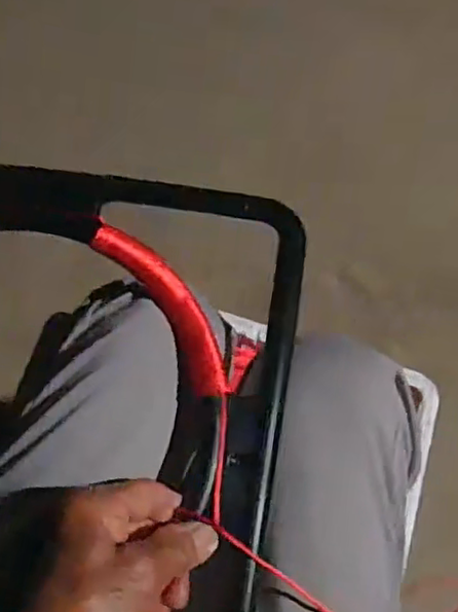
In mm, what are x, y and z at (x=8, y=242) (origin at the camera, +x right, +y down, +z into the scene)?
(-289, -81, 826)

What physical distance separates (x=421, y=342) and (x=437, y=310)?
7.1 cm

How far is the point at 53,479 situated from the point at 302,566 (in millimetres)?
148

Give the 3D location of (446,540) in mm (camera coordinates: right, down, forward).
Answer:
(254, 284, 804)

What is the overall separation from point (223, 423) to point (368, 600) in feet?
0.431

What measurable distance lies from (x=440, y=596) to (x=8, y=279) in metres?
0.651

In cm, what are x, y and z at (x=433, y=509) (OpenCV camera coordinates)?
(24.6, 25.5, 82.9)

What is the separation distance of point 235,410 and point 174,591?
10.8cm

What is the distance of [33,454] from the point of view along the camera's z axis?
350 mm

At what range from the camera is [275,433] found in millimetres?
362

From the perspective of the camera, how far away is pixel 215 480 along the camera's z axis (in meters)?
0.349

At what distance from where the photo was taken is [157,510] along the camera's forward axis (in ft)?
1.106

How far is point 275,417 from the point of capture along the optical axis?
0.366 meters

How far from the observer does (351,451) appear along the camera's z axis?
387 millimetres

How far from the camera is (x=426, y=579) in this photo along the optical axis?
77.9 cm

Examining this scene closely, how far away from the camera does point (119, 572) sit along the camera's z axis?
0.288 meters

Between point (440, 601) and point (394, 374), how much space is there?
45.6 centimetres

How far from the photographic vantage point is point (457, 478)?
84.4 centimetres
